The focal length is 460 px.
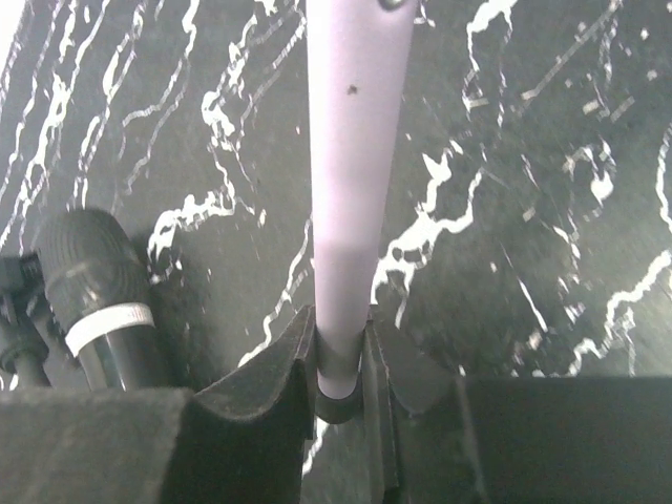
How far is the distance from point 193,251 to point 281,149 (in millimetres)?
70

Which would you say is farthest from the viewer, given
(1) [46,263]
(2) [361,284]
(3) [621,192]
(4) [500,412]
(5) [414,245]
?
(1) [46,263]

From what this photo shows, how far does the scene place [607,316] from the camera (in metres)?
0.140

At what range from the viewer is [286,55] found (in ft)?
0.734

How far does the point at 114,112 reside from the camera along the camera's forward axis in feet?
0.942

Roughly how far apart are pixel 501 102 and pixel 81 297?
0.200 metres

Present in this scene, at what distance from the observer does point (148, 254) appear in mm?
252

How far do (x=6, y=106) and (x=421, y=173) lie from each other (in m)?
0.353

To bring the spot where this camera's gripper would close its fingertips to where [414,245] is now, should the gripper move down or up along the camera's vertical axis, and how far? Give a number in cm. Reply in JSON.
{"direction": "up", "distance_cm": 2.3}

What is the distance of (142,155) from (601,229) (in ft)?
0.782

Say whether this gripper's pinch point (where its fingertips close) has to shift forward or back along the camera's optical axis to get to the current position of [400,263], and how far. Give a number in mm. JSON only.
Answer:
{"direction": "forward", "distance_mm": 29}

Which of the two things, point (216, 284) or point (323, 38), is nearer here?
point (323, 38)

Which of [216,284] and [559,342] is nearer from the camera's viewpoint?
[559,342]

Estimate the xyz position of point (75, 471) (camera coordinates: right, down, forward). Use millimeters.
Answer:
(-18, 15, 31)

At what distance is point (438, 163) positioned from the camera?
0.578 ft

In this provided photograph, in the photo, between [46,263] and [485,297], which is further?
[46,263]

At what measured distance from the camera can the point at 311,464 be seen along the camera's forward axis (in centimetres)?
18.3

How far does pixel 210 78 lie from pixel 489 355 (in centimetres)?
20.0

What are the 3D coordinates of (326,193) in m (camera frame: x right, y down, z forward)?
(-0.002, -0.011, 0.087)

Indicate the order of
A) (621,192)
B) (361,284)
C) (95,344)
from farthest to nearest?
1. (95,344)
2. (621,192)
3. (361,284)

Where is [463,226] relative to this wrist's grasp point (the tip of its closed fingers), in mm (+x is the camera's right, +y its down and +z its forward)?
(45, -30, 18)

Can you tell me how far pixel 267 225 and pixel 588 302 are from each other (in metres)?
0.136

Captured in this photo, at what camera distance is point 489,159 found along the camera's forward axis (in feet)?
0.546

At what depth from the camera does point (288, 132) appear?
0.215 meters

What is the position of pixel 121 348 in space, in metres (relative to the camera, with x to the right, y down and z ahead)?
(-0.096, 0.043, 0.205)

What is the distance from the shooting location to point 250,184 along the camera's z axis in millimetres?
222

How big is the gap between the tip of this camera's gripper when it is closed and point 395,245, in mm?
44
